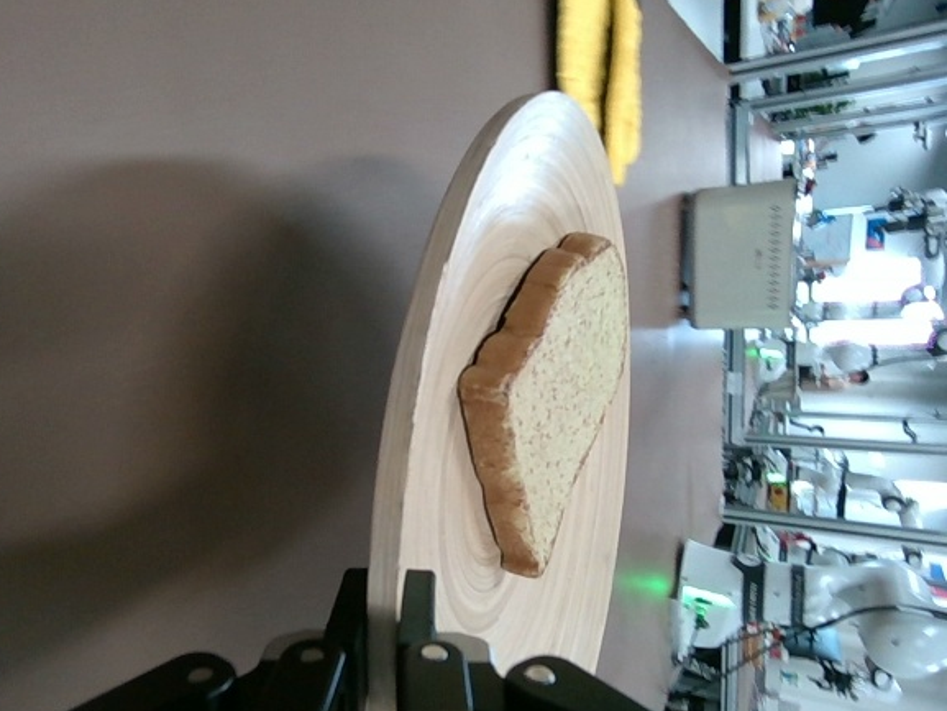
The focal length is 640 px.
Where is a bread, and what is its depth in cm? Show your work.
Pixel: (563, 385)
Opposite edges: (486, 515), (595, 236)
Size in pixels = √((595 - 486)² + (515 - 236)²) = 300 px
True size ≈ 13.2 cm
Depth = focal length × true size / size in pixels = 640 × 13.2 / 300 = 28.2 cm
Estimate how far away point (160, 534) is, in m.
0.228
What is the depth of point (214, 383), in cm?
24.6
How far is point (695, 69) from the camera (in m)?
1.173
